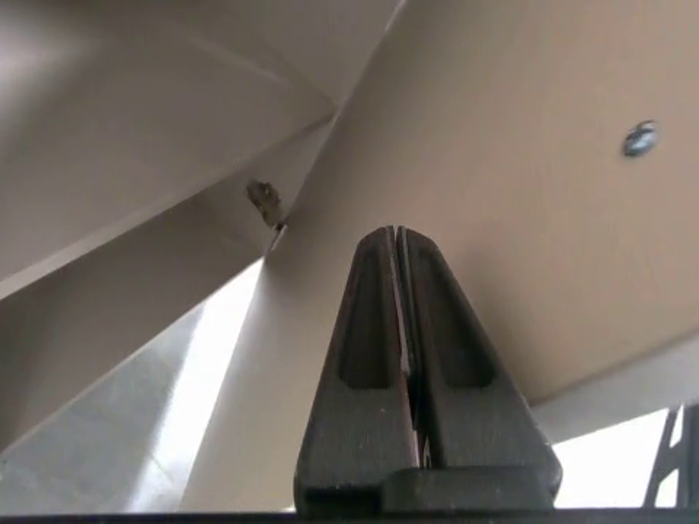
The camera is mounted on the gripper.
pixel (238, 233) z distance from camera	26.3 in.
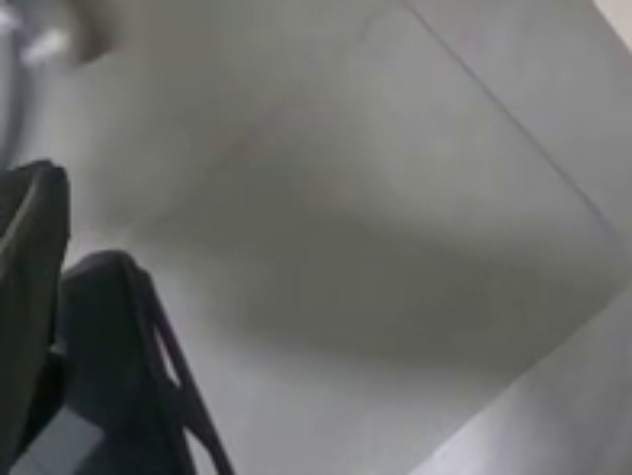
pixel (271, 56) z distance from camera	26.2 in.
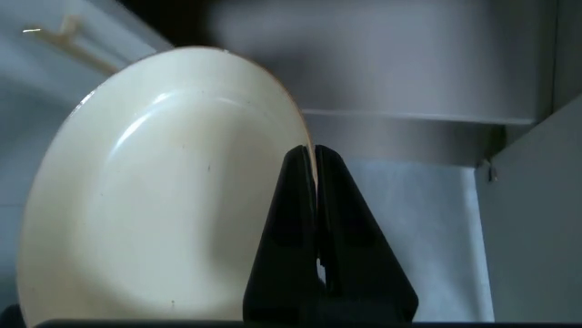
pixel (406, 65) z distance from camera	17.0 in.
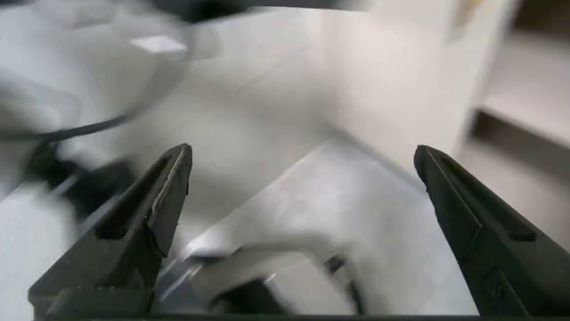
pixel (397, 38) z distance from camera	20.0 in.
